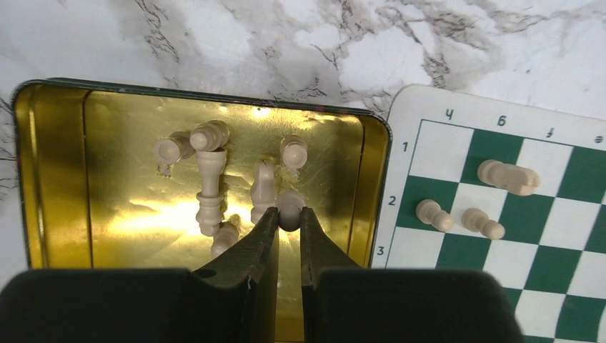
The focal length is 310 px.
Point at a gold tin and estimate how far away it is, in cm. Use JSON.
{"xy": [110, 203], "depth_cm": 19.5}
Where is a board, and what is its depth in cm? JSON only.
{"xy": [457, 130], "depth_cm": 20.3}
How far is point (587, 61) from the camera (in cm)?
20.0
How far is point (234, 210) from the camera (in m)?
0.203
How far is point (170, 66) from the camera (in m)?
0.183
